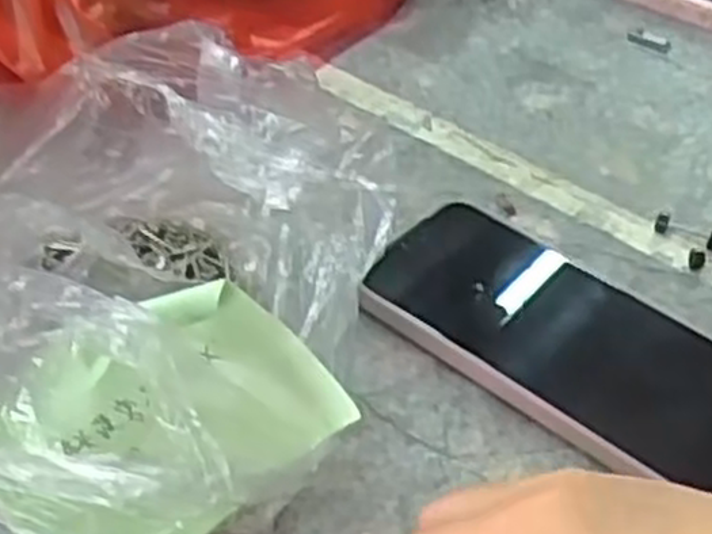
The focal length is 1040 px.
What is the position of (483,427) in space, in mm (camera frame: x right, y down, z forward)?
(46, 58, 372)

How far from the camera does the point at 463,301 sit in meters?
0.399

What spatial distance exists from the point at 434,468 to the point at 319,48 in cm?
26.6

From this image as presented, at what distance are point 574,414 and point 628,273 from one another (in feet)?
0.312

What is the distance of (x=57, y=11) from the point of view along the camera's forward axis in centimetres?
43.9

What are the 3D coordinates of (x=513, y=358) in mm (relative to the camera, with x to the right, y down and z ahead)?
(58, 34, 379)

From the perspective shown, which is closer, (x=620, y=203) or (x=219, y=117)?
(x=219, y=117)

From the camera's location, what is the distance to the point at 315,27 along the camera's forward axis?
1.753 ft

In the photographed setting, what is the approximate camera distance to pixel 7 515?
30.1 centimetres

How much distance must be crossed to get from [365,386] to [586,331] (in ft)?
0.288

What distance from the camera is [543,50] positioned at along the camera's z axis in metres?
0.562

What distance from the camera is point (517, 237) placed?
42.9 cm

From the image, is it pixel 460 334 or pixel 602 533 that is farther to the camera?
pixel 460 334

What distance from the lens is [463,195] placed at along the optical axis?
0.466 meters

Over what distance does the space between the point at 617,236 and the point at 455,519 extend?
0.215 m

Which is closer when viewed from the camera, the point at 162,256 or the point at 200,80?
the point at 200,80

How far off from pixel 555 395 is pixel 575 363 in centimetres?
1.8

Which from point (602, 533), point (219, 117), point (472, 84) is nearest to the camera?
point (602, 533)

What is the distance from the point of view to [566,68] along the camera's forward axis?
551 mm

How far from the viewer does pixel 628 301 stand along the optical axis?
1.340 feet

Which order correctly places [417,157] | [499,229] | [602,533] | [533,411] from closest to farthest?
[602,533], [533,411], [499,229], [417,157]

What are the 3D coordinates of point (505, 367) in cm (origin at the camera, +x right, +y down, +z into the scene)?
(5.5, 3.7, 37.5)

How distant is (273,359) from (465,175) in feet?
0.686
